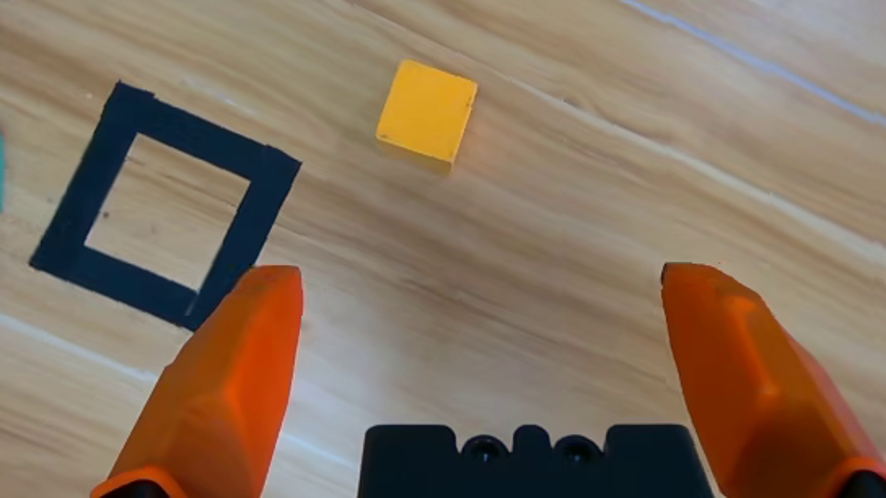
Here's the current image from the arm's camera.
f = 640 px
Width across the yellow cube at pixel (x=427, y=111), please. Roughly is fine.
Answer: 4cm
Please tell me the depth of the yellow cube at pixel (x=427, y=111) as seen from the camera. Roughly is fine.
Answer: 30cm
